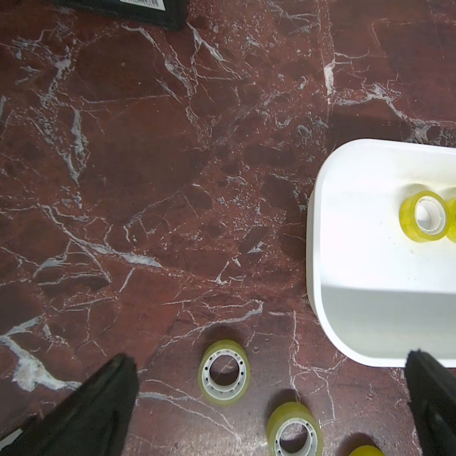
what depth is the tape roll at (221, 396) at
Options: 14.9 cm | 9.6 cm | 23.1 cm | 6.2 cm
23.1 cm
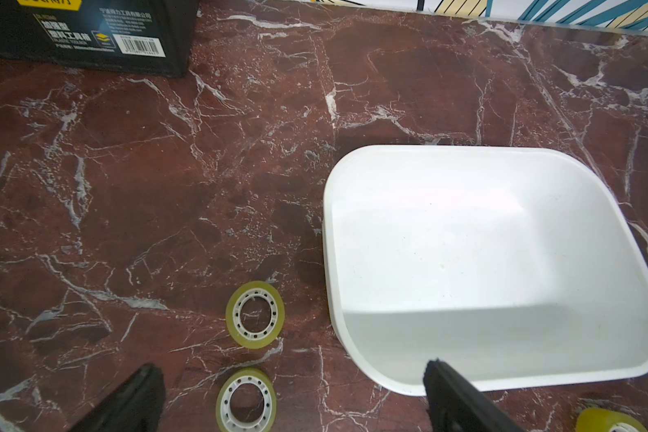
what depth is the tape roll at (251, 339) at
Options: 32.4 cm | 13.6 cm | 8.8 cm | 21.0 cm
21.0 cm
